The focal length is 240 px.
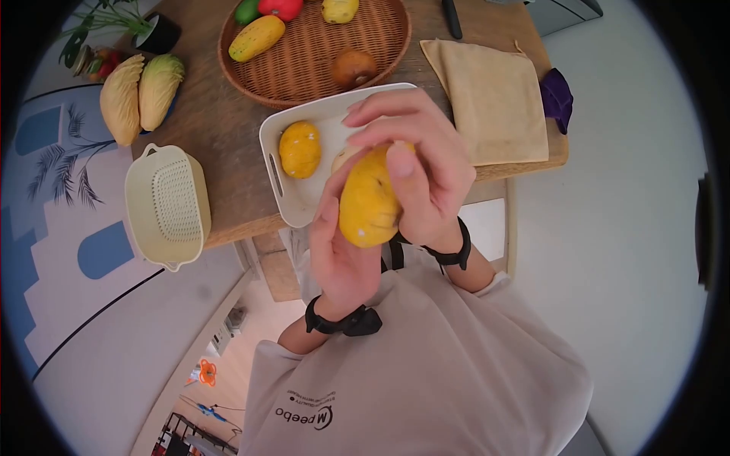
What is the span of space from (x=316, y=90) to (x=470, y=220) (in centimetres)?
127.4

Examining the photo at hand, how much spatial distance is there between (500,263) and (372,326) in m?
1.439

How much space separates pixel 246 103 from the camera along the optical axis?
354 millimetres

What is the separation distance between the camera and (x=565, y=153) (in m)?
0.413

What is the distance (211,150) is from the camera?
0.371m

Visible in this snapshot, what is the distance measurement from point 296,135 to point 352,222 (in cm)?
22.2

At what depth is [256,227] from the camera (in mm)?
427

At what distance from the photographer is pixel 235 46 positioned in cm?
26.3

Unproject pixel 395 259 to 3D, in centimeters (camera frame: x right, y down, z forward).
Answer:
(6.6, 4.9, 39.5)

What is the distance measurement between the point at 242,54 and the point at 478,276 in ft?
1.780

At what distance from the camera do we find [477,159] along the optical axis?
1.277 ft

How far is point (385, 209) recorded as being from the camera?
166 mm

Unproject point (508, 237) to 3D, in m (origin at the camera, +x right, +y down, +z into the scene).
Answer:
(0.983, 0.038, 1.297)

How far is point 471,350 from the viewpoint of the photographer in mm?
221

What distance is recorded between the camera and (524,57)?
31.4cm

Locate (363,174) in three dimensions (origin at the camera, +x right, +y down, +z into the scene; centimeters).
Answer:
(0.4, -3.9, 15.9)

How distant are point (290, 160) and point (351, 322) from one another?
254mm

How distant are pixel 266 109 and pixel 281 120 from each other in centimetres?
12.3
